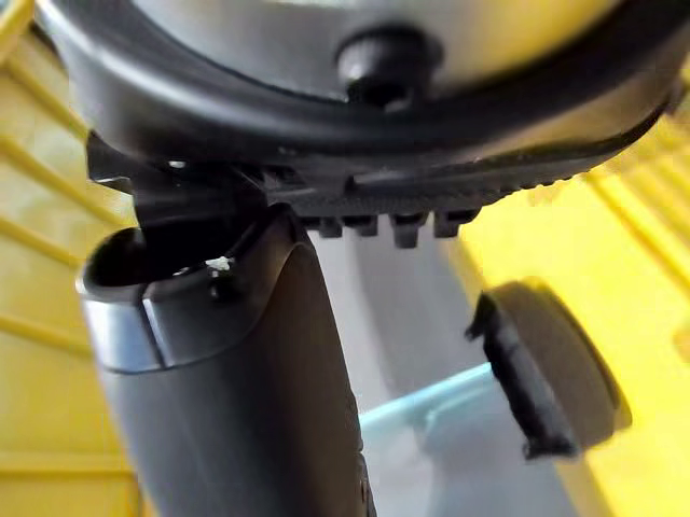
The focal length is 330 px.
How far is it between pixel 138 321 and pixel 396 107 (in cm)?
5.3

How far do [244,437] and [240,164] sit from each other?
1.99 inches

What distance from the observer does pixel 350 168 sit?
61 mm

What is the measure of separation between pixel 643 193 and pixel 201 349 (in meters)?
0.156

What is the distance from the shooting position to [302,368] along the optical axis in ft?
0.216

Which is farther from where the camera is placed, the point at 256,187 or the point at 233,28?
the point at 256,187

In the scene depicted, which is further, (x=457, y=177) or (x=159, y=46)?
(x=457, y=177)

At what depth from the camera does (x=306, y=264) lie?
0.073 m

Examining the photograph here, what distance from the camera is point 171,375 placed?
0.054m

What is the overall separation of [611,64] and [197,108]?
2.48 inches

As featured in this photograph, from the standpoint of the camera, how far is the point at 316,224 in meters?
0.099

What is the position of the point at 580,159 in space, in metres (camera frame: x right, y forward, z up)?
(0.048, 0.068, 0.021)

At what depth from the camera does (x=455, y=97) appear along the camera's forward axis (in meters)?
0.051

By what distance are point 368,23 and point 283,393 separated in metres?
0.060

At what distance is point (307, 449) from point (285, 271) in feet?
0.116

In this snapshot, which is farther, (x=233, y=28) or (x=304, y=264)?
(x=304, y=264)

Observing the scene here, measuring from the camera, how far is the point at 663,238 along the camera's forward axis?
12.1 centimetres

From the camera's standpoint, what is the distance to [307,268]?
0.074m

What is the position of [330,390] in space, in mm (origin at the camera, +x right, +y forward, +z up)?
(-5, 73, -29)

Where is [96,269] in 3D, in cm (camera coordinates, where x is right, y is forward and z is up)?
(-4.7, 6.0, -0.1)

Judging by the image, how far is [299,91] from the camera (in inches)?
1.95
